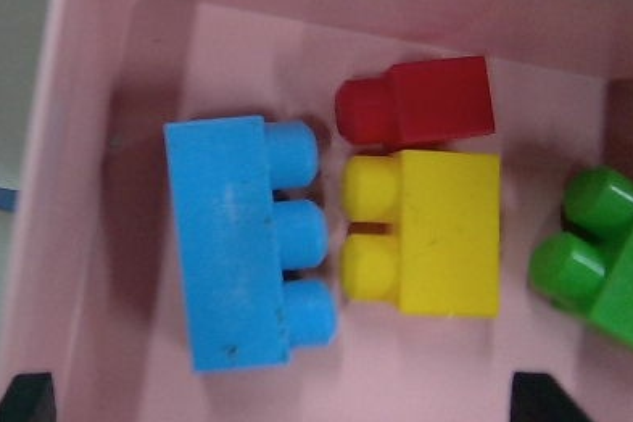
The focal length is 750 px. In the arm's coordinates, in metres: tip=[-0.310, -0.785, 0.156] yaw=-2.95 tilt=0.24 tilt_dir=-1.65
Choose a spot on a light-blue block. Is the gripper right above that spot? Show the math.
Light-blue block: pixel (242, 237)
Going straight down, the gripper lands at: (245, 306)
Offset right in the image ≈ -0.001 m
Offset up in the image ≈ 0.026 m
Image right, in the arm's axes = (cos(yaw), sin(yaw)) = (cos(-2.95), sin(-2.95)) = (-0.982, -0.190)
Image up, in the arm's axes = (-sin(yaw), cos(yaw)) = (0.190, -0.982)
Move = offset right · image right + offset up · image up = -0.001 · (-0.982, -0.190) + 0.026 · (0.190, -0.982) = (0.006, -0.025) m
Goal = tip + move = (-0.310, -0.785) + (0.006, -0.025) = (-0.304, -0.810) m
Distance to move = √(0.006² + (-0.025)²) = 0.026 m
Lined up (within 0.02 m)? 0.026 ≥ 0.02, so no
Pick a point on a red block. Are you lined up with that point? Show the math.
Red block: pixel (435, 100)
Going straight down, the gripper lands at: (245, 306)
Offset right in the image ≈ 0.077 m
Offset up in the image ≈ 0.078 m
Image right, in the arm's axes = (cos(yaw), sin(yaw)) = (cos(-2.95), sin(-2.95)) = (-0.982, -0.190)
Image up, in the arm's axes = (-sin(yaw), cos(yaw)) = (0.190, -0.982)
Move = offset right · image right + offset up · image up = 0.077 · (-0.982, -0.190) + 0.078 · (0.190, -0.982) = (-0.061, -0.091) m
Goal = tip + move = (-0.310, -0.785) + (-0.061, -0.091) = (-0.371, -0.876) m
Distance to move = √((-0.061)² + (-0.091)²) = 0.110 m
Lined up (within 0.02 m)? 0.110 ≥ 0.02, so no
